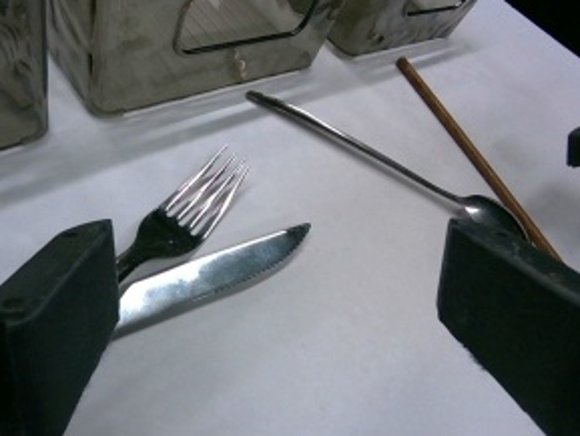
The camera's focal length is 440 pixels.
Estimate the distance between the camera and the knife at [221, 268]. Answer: 172 mm
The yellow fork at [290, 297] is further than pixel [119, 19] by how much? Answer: I don't see a yellow fork.
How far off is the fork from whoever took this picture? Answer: 185 mm
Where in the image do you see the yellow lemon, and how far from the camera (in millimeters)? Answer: This photo doesn't show any yellow lemon.
